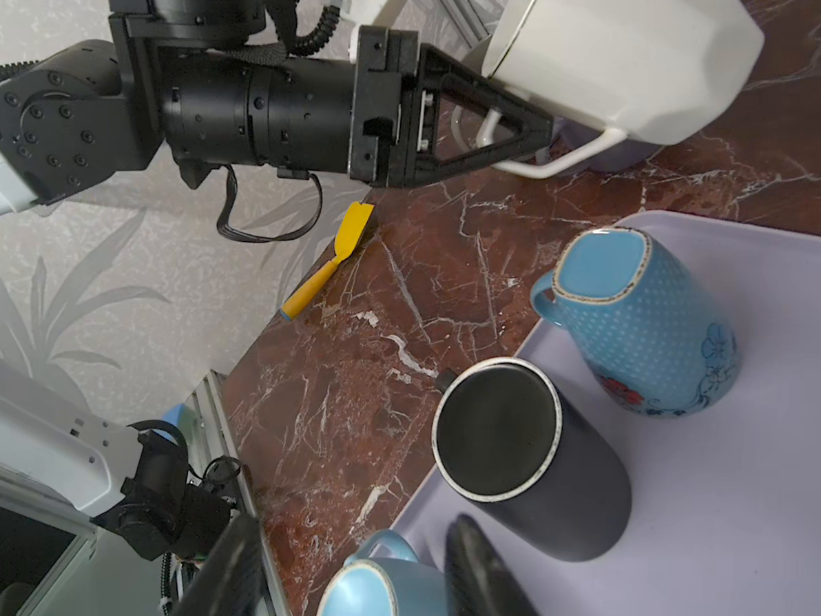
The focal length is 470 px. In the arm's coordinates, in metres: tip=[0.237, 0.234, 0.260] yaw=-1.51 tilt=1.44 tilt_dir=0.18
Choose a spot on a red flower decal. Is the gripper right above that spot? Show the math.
Red flower decal: pixel (622, 392)
Where the gripper would land: below the image
Gap right in the image ≈ 0.045 m
Gap up in the image ≈ 0.140 m
Image right, in the arm's axes = (cos(yaw), sin(yaw)) = (cos(-1.51), sin(-1.51)) = (0.061, -0.998)
Image up, in the arm's axes = (-sin(yaw), cos(yaw)) = (0.998, 0.061)
Move = gap right × image right + gap up × image up = 0.045 × (0.061, -0.998) + 0.140 × (0.998, 0.061) = (0.142, -0.036) m
New position = tip + move = (0.237, 0.234) + (0.142, -0.036) = (0.379, 0.198) m
Length of the move = √(0.142² + (-0.036)²) = 0.146 m
Lined up (within 0.02 m)? 0.146 ≥ 0.02, so no
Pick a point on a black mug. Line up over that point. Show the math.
Black mug: pixel (524, 458)
Where the gripper would land: below the image
Gap right in the image ≈ -0.008 m
Gap up in the image ≈ 0.090 m
Image right, in the arm's axes = (cos(yaw), sin(yaw)) = (cos(-1.51), sin(-1.51)) = (0.061, -0.998)
Image up, in the arm's axes = (-sin(yaw), cos(yaw)) = (0.998, 0.061)
Move = gap right × image right + gap up × image up = -0.008 × (0.061, -0.998) + 0.090 × (0.998, 0.061) = (0.089, 0.013) m
New position = tip + move = (0.237, 0.234) + (0.089, 0.013) = (0.326, 0.247) m
Length of the move = √(0.089² + 0.013²) = 0.090 m
Lined up before moving (within 0.02 m)? 0.090 ≥ 0.02, so no
